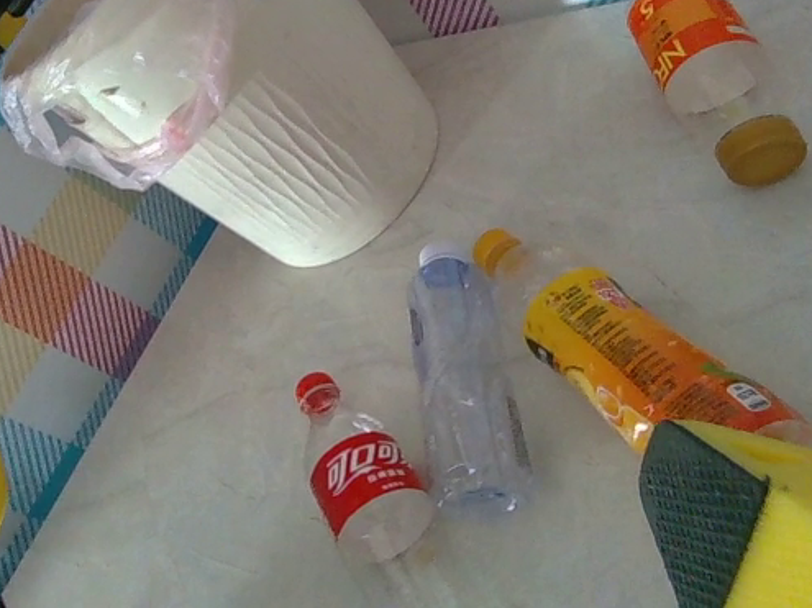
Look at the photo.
If the image were mistakenly rotated 180 degrees, which side of centre would the yellow bottle located at x=638, y=353 land on, left or right?
left

Sweeping across the picture rightward, which of the yellow bottle located at x=638, y=353 or the red-labelled bottle located at x=369, y=480 gets touched last?
the yellow bottle

Is a small rightward camera yaw a good way to centre the thin liner located at x=107, y=125?
no

A laser rangefinder at the camera fires one pulse that strikes both the yellow bottle located at x=638, y=353 and the thin liner located at x=107, y=125. Does the reflection off the yellow bottle located at x=638, y=353 come back later?
no

If the image is turned a quarter turn counterclockwise, does the thin liner located at x=107, y=125 end up higher or lower than the red-labelled bottle located at x=369, y=480?
lower

In a depth map from this camera where larger values mean farther, would the thin liner located at x=107, y=125 have a smaller value than the yellow bottle located at x=638, y=353?
no

